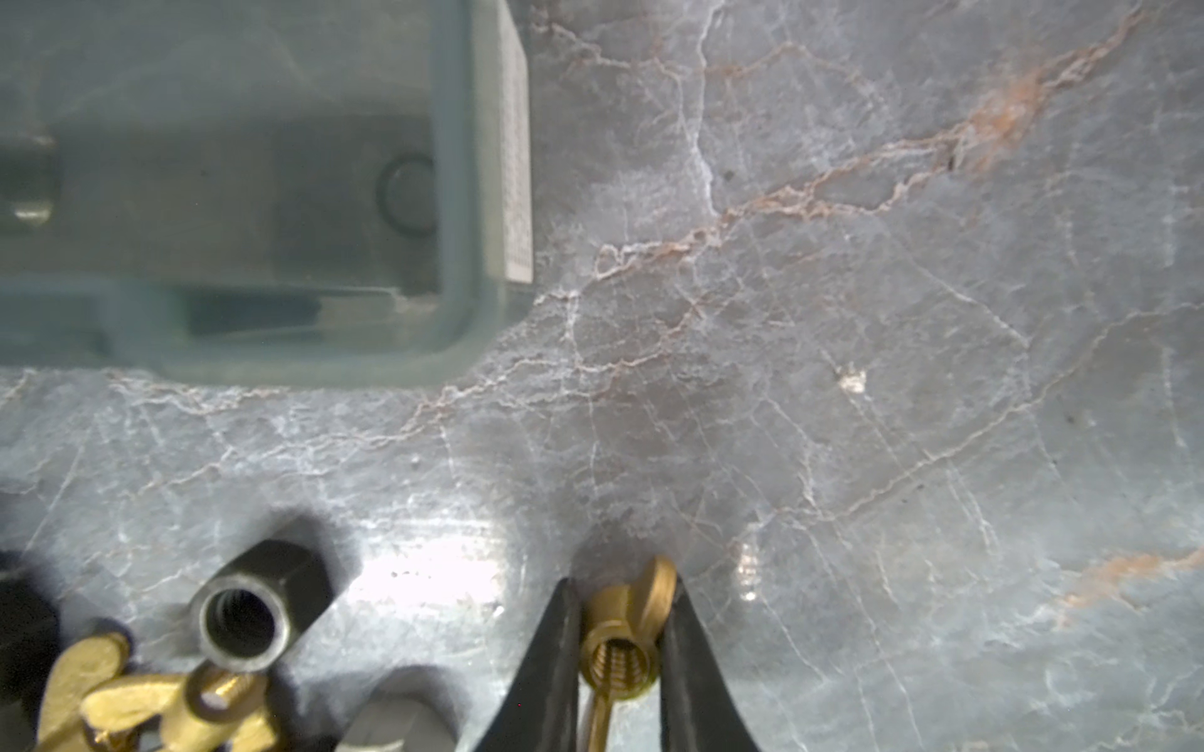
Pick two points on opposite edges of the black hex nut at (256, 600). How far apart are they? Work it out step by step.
Actual size ≈ 2.0 cm
Edge pixels: (223, 567), (296, 640)
Apparent size = sqrt((296 - 223)^2 + (640 - 567)^2) = 103 px
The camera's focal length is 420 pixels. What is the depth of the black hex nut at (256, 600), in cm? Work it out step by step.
Depth = focal length * actual size / apparent size = 420 * 2.0 / 103 = 8.2 cm
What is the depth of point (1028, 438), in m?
0.093
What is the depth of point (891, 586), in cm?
9.7
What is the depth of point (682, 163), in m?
0.086
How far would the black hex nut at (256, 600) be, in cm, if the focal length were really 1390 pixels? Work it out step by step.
Depth = focal length * actual size / apparent size = 1390 * 2.0 / 103 = 27.0 cm
